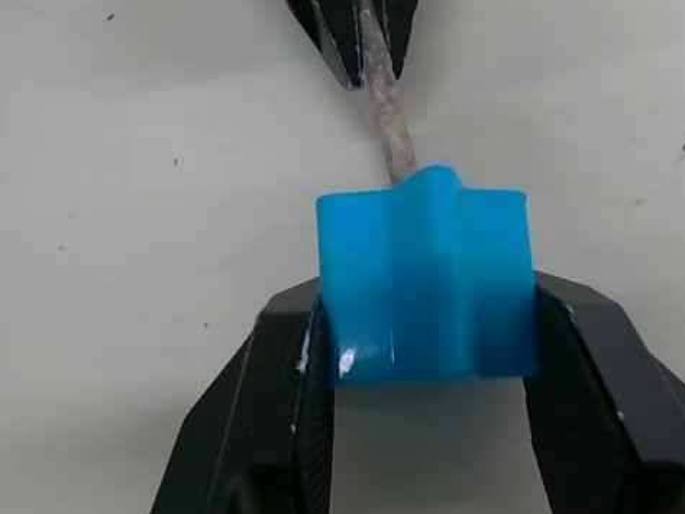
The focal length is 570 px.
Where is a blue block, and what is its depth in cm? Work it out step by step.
Pixel: (429, 288)
Opposite edges: (322, 281), (532, 267)
Size in pixels = √((532 - 322)² + (281 - 267)²) = 210 px
Actual size ≈ 3.1 cm
Depth = focal length × actual size / size in pixels = 570 × 3.1 / 210 = 8.4 cm
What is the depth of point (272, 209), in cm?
10.8
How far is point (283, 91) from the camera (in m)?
0.114
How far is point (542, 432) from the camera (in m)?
0.079
